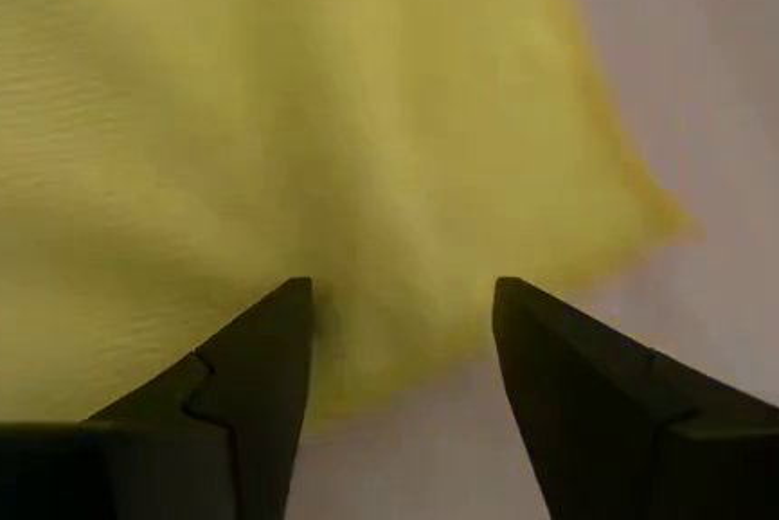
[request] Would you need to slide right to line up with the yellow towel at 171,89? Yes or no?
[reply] No.
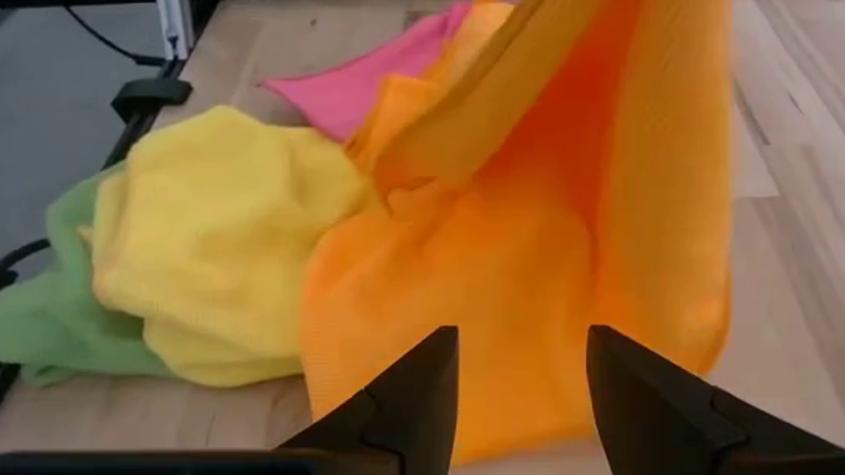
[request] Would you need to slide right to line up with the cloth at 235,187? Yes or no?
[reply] No.
